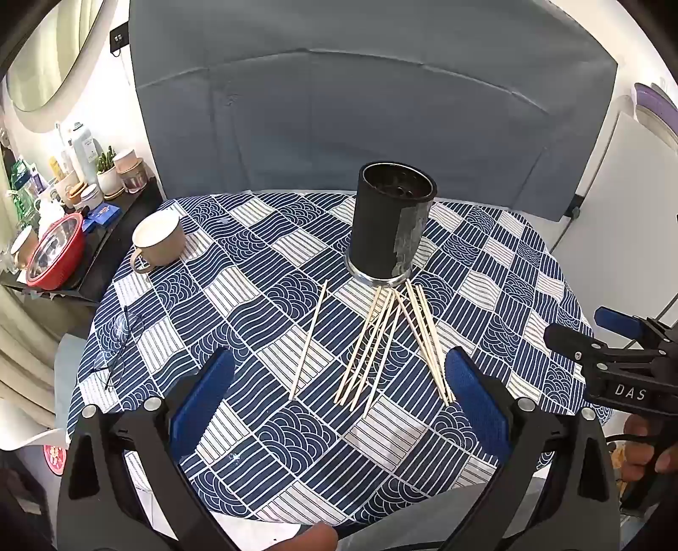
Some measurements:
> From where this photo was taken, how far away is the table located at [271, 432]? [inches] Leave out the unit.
10.3
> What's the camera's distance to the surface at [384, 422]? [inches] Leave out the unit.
11.0
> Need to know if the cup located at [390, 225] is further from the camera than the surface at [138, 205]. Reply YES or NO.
NO.
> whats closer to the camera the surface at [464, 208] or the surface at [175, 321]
surface at [175, 321]
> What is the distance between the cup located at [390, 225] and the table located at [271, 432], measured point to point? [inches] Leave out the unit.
11.7
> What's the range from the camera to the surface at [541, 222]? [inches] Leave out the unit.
24.6
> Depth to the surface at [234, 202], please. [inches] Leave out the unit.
21.3
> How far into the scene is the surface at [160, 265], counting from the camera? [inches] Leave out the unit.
15.7
